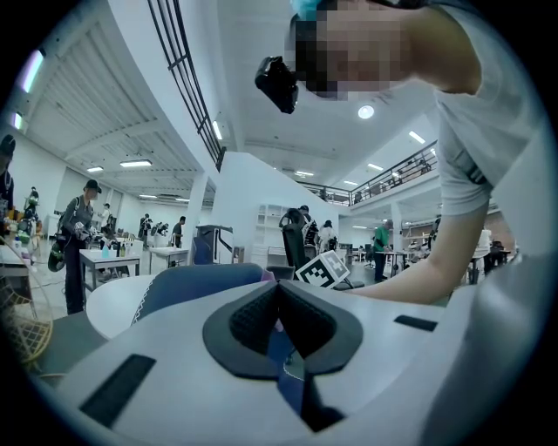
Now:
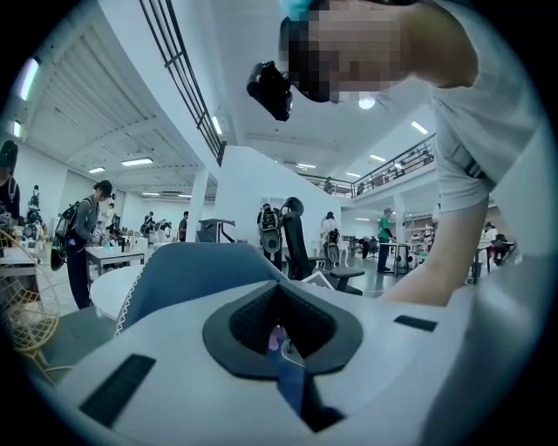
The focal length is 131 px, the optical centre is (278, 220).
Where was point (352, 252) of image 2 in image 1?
[349, 260]
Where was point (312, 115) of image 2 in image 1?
[312, 123]
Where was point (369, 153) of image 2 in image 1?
[366, 162]
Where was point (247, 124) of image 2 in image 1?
[247, 130]
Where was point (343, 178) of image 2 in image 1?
[341, 186]
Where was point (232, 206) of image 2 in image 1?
[230, 212]
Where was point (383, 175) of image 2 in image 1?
[380, 184]
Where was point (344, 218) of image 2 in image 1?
[342, 226]
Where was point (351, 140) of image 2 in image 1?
[349, 149]
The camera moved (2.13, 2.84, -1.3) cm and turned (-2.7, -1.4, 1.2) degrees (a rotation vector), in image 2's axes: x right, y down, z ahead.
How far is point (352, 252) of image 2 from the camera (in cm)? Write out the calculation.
Same point in image 1: (349, 260)
Lens distortion: too large to triangulate
Estimated depth ≈ 591.1 cm
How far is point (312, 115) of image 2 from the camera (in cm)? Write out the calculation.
Same point in image 1: (312, 123)
Lens distortion: too large to triangulate
Estimated depth ≈ 389.6 cm
